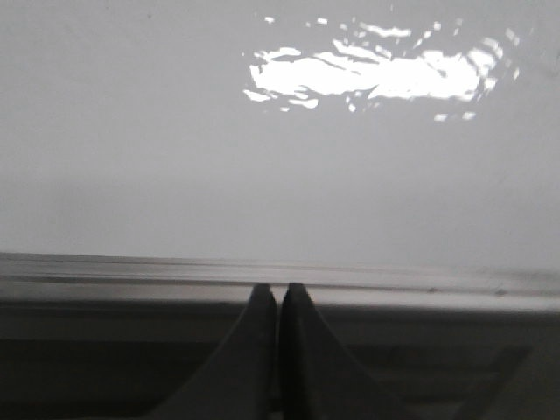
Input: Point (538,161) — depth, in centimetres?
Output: Close to 21.3cm.
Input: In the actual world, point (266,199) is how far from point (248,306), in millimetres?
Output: Roughly 101mm.
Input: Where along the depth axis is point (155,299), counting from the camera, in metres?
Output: Estimated at 0.173m.
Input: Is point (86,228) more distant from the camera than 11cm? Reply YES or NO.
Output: YES.
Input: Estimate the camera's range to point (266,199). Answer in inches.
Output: About 7.7in from the camera.
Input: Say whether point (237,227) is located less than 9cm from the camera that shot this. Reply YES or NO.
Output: NO.
